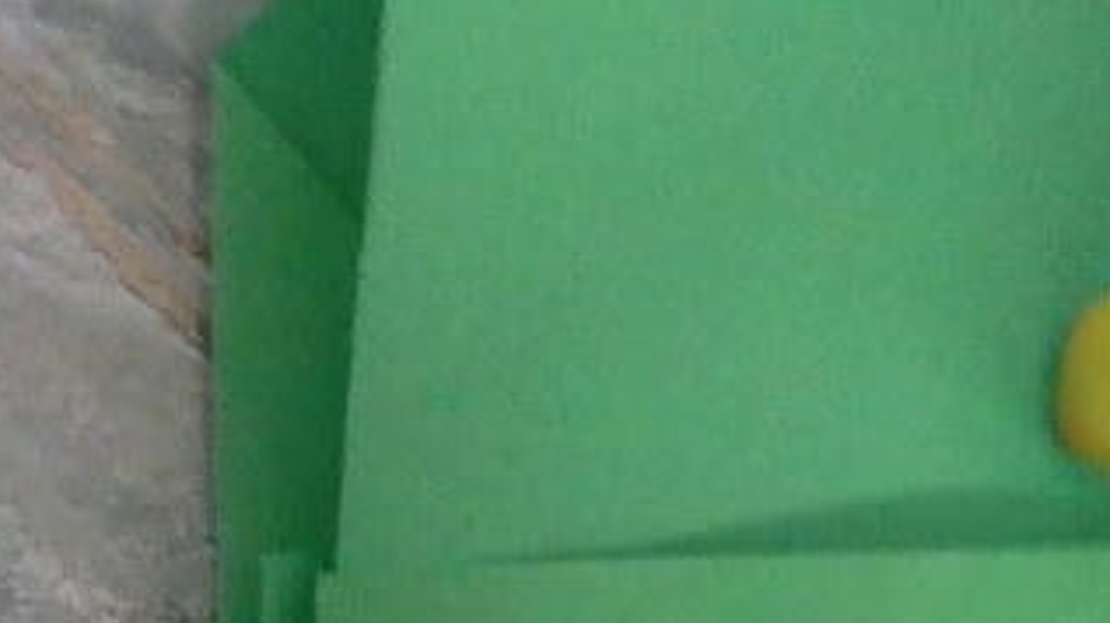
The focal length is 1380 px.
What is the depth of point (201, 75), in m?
0.129
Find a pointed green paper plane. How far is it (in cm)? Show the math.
Position in the image: (730, 617)
Endpoints: (223, 482), (1071, 462)
Size in the image = √((1071 - 223)² + (482 - 462)²) = 848 px
Real size ≈ 8.6 cm
Distance from the camera = focal length × real size / size in the image = 1380 × 8.6 / 848 = 14.0 cm
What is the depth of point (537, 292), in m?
0.123
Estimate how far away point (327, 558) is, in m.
0.128
